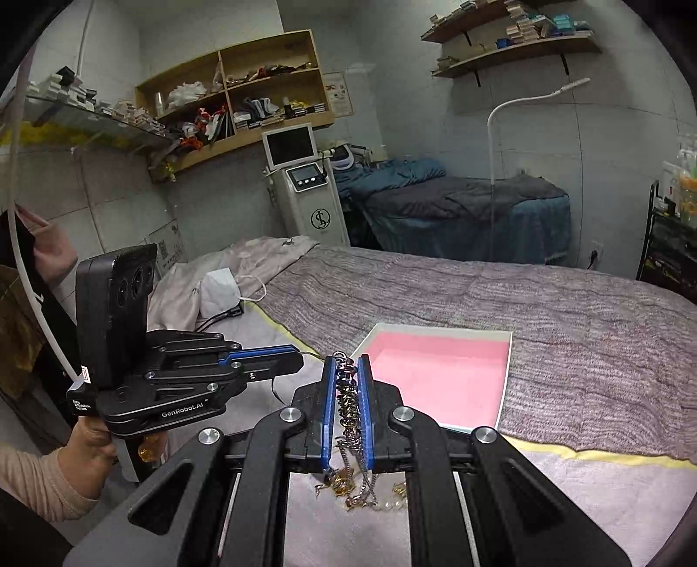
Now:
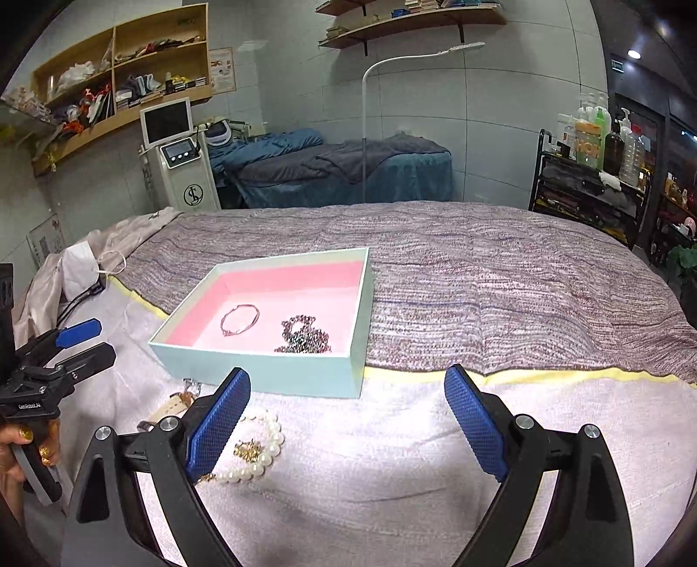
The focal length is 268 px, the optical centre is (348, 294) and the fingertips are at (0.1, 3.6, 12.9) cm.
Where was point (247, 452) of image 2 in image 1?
[401, 490]
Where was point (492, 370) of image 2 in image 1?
[582, 448]
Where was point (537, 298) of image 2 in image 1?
[629, 386]
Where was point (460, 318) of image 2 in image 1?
[570, 401]
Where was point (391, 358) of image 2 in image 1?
[516, 428]
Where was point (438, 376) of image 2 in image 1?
[546, 448]
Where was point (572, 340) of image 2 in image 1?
[644, 428]
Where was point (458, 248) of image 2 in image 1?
[578, 328]
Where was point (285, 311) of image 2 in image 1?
[440, 375]
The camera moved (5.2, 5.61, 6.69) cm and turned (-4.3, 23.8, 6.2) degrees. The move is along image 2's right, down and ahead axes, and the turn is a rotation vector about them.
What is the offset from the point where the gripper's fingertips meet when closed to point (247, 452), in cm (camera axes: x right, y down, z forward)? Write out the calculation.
Same point in image 1: (401, 490)
Lens distortion: too large to triangulate
Depth: about 15.5 cm
Right of the camera: about -7.1 cm
Down from the camera: about 11.1 cm
Offset = (right, down, depth) - fingertips = (-7.1, 11.1, 15.5) - (0.1, 3.6, 12.9) = (-7.2, 7.5, 2.6) cm
Between the fingers? no
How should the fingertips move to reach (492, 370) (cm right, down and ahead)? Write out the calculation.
Same point in image 1: (582, 448)
Lens distortion: too large to triangulate
Depth: about 17.3 cm
Right of the camera: about 10.7 cm
Down from the camera: about 5.7 cm
Offset = (right, down, depth) - fingertips = (10.7, 5.7, 17.3) - (0.1, 3.6, 12.9) = (10.6, 2.1, 4.4) cm
Between the fingers? no
